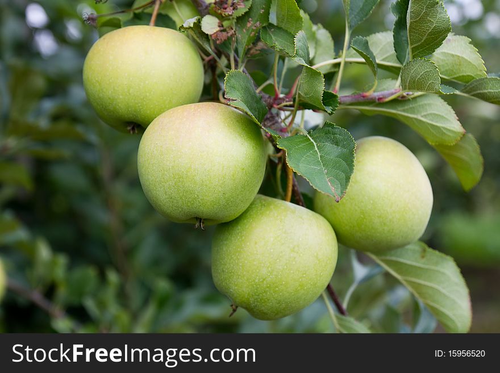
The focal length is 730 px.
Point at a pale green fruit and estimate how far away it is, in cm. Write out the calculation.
Position in the image: (201, 162)
Edges: (140, 177), (265, 147)
Apparent span = sqrt((265 - 140)**2 + (177 - 147)**2) = 129 px
True span ~ 7.0 cm
Distance = focal length * true span / apparent span = 730 * 7.0 / 129 = 39.6 cm
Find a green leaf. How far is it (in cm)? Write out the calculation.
Position in the image: (421, 117)
Edges: (348, 105), (464, 130)
Apparent span = sqrt((464 - 348)**2 + (130 - 105)**2) = 119 px
True span ~ 7.1 cm
Distance = focal length * true span / apparent span = 730 * 7.1 / 119 = 43.6 cm
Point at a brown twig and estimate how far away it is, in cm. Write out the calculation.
Position in the image: (36, 298)
Edges: (7, 281), (63, 316)
Apparent span = sqrt((63 - 7)**2 + (316 - 281)**2) = 66 px
True span ~ 6.5 cm
Distance = focal length * true span / apparent span = 730 * 6.5 / 66 = 71.9 cm
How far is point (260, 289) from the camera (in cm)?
42.2
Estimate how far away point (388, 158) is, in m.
0.446
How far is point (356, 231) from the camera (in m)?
0.442
